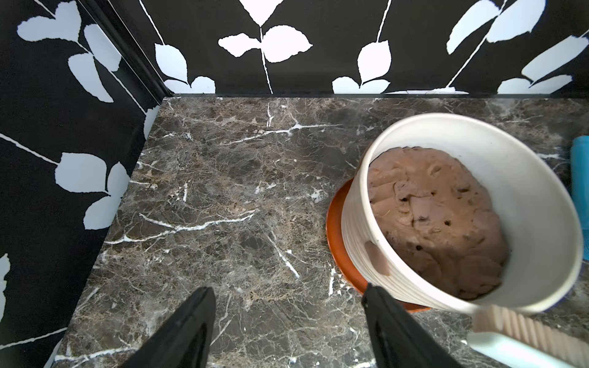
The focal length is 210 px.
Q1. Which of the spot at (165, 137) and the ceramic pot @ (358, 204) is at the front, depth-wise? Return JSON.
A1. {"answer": "ceramic pot @ (358, 204)"}

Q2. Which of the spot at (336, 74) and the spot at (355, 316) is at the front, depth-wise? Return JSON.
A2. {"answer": "spot at (355, 316)"}

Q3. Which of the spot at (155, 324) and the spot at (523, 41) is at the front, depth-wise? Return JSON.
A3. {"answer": "spot at (155, 324)"}

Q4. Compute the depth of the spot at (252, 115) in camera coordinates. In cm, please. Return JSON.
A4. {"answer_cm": 50}

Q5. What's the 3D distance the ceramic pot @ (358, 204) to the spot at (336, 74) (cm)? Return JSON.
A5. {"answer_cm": 38}

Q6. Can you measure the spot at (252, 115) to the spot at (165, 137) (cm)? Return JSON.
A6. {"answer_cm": 21}

